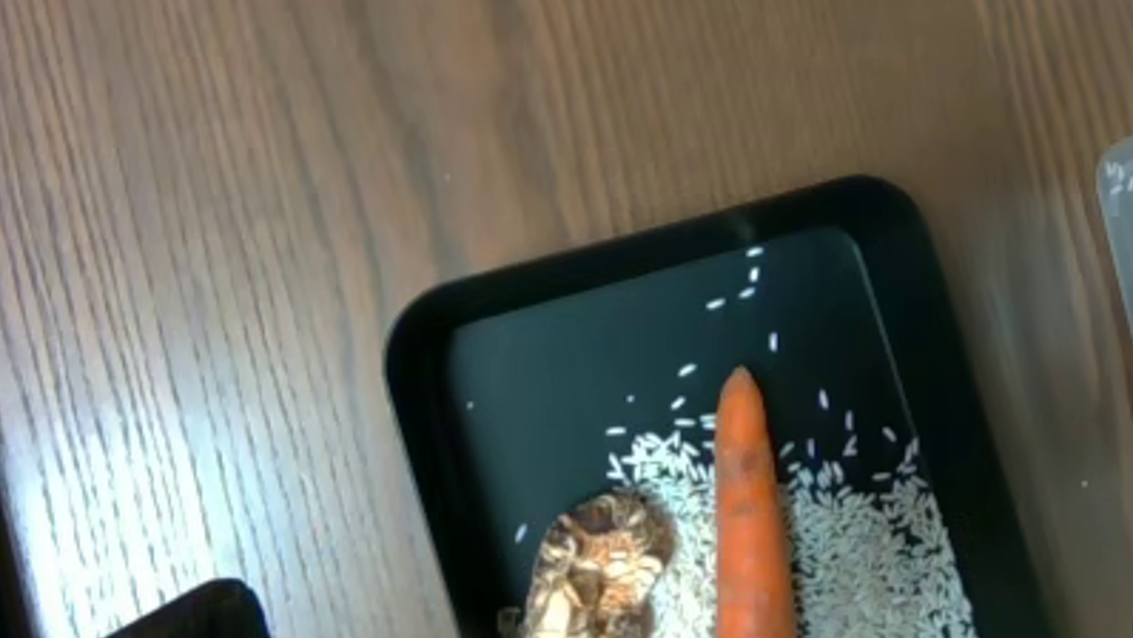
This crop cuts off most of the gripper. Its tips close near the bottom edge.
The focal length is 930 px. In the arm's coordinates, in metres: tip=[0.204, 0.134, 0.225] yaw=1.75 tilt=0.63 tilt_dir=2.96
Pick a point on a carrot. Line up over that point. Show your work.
Carrot: pixel (752, 636)
Going straight down, the gripper lands at: (530, 478)
Gap right in the picture ≈ 0.072 m
Gap up in the picture ≈ -0.050 m
Picture right, in the arm's axes = (cos(yaw), sin(yaw)) = (cos(1.75), sin(1.75)) = (-0.178, 0.984)
Picture up, in the arm's axes = (-sin(yaw), cos(yaw)) = (-0.984, -0.178)
Move = gap right × picture right + gap up × picture up = 0.072 × (-0.178, 0.984) + (-0.050) × (-0.984, -0.178) = (0.036, 0.080) m
Target = tip + move = (0.204, 0.134) + (0.036, 0.080) = (0.240, 0.214) m
Length of the move = √(0.036² + 0.080²) = 0.088 m
Lined up before the move (within 0.02 m)? 0.088 ≥ 0.02, so no
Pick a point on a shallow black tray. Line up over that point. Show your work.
Shallow black tray: pixel (539, 351)
Going straight down, the gripper lands at: (530, 478)
Gap right in the picture ≈ 0.002 m
Gap up in the picture ≈ 0.043 m
Picture right, in the arm's axes = (cos(yaw), sin(yaw)) = (cos(1.75), sin(1.75)) = (-0.178, 0.984)
Picture up, in the arm's axes = (-sin(yaw), cos(yaw)) = (-0.984, -0.178)
Move = gap right × picture right + gap up × picture up = 0.002 × (-0.178, 0.984) + 0.043 × (-0.984, -0.178) = (-0.043, -0.006) m
Target = tip + move = (0.204, 0.134) + (-0.043, -0.006) = (0.161, 0.128) m
Length of the move = √((-0.043)² + (-0.006)²) = 0.043 m
Lined up before the move (within 0.02 m)? 0.043 ≥ 0.02, so no
